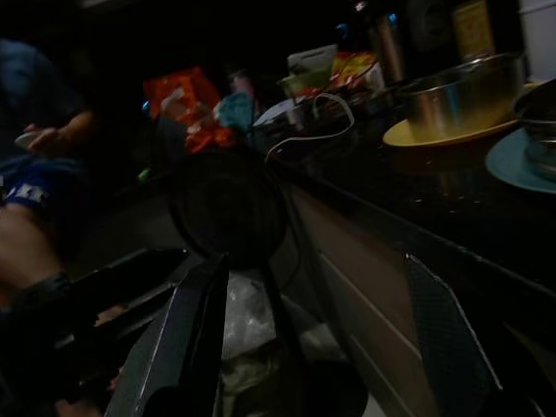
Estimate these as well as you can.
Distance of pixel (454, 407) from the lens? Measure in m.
0.077
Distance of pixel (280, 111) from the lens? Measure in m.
1.042
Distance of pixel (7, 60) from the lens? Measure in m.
1.052
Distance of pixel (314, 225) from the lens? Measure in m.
0.751
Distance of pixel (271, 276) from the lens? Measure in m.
1.029
